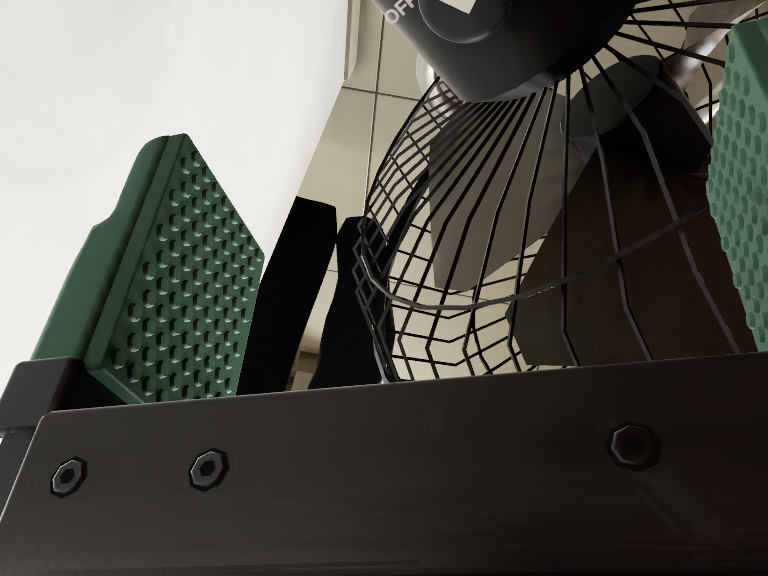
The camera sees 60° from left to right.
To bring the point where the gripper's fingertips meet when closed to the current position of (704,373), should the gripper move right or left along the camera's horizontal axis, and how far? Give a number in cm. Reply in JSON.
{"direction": "right", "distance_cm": 1.7}

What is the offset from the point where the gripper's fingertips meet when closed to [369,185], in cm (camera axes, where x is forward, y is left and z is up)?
(117.8, 4.2, 17.9)

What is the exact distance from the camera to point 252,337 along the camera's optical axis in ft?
2.98

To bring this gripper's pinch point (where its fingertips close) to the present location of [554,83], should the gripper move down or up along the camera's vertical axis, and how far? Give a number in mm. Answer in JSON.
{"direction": "up", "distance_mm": 44}

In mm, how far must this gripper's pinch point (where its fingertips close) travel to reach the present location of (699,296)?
103

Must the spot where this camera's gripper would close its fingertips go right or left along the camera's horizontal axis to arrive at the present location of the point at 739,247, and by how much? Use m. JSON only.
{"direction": "right", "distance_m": 0.046}

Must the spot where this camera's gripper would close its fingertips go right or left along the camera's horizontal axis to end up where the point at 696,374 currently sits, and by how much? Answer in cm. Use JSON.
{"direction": "right", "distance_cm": 1.7}

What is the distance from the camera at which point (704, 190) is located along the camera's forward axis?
8.96 inches

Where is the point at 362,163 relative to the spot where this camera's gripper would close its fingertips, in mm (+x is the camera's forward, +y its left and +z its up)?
(1142, 55, 215)

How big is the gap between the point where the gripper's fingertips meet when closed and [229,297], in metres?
0.05

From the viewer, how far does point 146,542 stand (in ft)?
0.22

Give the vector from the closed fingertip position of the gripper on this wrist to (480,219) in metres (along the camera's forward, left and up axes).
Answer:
(0.196, -0.034, 0.009)

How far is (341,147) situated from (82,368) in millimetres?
1191

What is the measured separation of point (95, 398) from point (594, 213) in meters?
0.18

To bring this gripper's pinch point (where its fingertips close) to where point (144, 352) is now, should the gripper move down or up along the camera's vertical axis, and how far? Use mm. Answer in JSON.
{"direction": "down", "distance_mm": 35}

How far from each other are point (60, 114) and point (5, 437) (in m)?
0.26

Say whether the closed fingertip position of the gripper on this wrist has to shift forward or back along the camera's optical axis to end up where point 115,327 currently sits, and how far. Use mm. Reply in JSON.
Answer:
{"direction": "back", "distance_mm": 30}

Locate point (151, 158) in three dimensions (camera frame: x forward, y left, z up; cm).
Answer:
(12.2, 4.3, 2.4)

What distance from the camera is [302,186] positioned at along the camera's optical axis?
1336mm

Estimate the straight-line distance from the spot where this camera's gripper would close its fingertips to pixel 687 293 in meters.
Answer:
0.10
